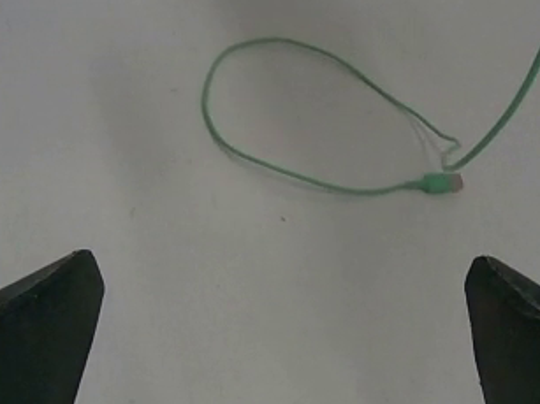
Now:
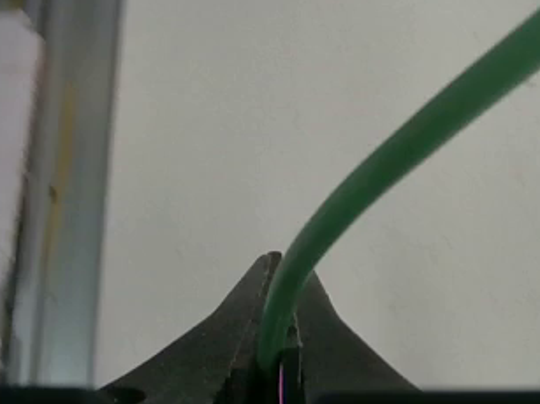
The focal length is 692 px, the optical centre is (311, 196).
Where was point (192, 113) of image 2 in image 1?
out of view
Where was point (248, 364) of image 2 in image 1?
on the gripper
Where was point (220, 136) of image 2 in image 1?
out of view
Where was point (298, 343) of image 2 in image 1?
on the gripper
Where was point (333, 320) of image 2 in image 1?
on the gripper
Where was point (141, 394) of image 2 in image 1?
on the gripper
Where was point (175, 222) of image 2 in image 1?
out of view
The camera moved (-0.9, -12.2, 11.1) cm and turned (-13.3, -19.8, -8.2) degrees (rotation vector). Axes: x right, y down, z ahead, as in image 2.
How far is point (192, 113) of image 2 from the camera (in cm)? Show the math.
Match in image 1: out of view, so can't triangulate
Depth ~ 35.0 cm
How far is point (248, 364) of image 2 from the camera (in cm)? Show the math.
Match in image 1: it moves with the camera, so can't triangulate
Depth ~ 8.9 cm
